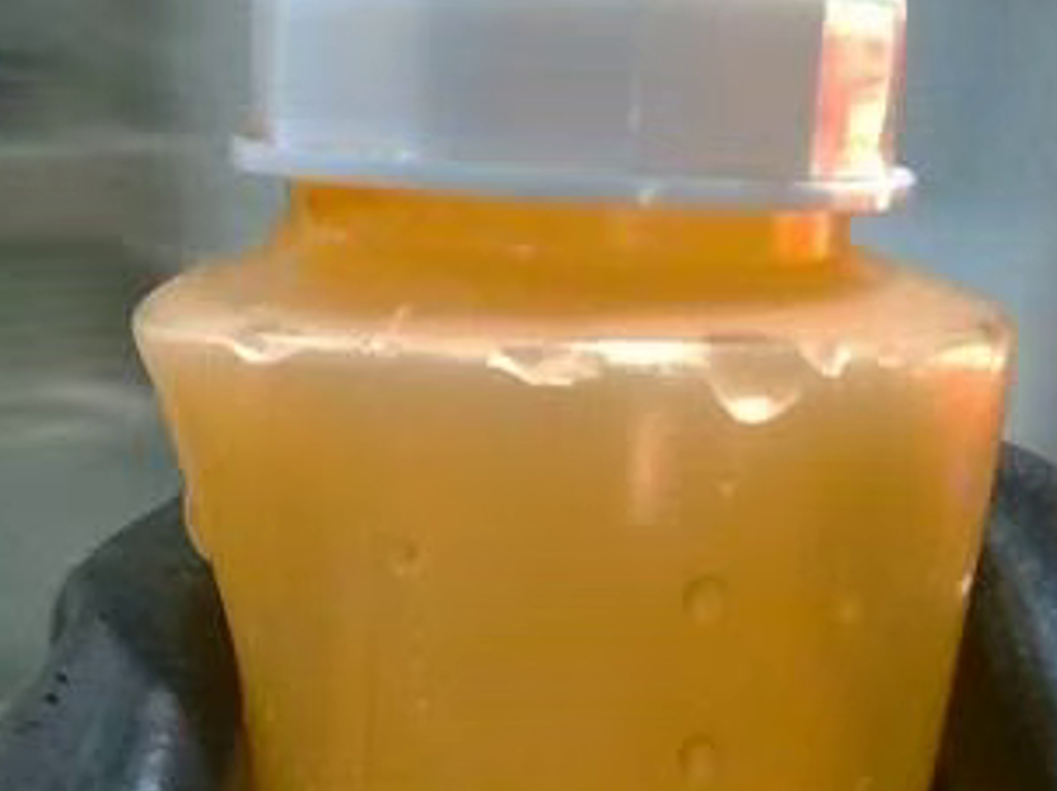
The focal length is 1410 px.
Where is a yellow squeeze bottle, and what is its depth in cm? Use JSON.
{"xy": [586, 467], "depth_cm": 6.1}
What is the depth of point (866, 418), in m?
0.06
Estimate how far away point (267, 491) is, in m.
0.07
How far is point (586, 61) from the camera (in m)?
0.06
